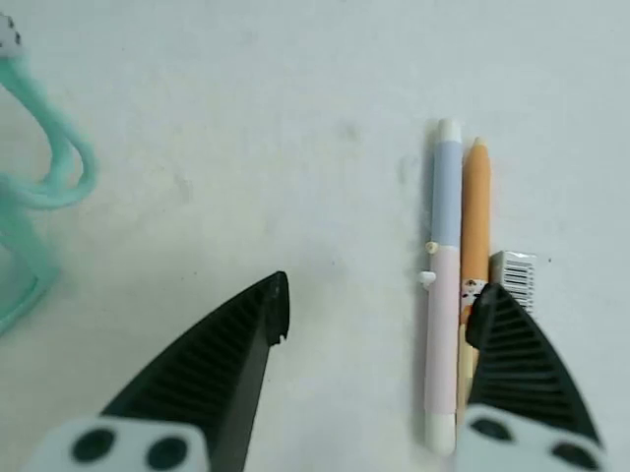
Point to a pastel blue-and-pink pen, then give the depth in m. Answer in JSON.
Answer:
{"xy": [439, 285], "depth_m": 0.188}

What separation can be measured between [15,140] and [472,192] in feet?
0.714

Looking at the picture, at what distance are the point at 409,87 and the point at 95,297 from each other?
0.182 meters

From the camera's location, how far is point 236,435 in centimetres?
9.7

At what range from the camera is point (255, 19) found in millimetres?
241

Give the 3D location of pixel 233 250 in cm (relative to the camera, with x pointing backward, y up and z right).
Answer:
(-20.1, -0.6, -4.1)

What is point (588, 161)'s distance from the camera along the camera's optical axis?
0.220 metres

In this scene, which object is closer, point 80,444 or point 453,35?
point 80,444

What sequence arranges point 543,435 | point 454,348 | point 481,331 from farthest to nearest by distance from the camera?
point 454,348 > point 481,331 > point 543,435

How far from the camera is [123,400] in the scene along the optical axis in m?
0.091

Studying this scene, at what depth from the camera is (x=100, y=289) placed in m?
0.194

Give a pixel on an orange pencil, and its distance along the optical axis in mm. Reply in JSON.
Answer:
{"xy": [475, 216], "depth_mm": 199}

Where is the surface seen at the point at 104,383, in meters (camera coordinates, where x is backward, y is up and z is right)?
(-0.181, -0.060, -0.089)

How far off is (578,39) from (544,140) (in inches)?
2.88

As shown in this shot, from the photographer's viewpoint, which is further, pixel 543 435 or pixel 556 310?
pixel 556 310

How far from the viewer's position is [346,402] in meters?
0.182

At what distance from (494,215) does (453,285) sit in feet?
0.145

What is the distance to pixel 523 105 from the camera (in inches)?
9.11

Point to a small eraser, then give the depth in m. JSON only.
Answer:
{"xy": [517, 279], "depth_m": 0.186}

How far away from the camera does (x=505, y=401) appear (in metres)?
0.080
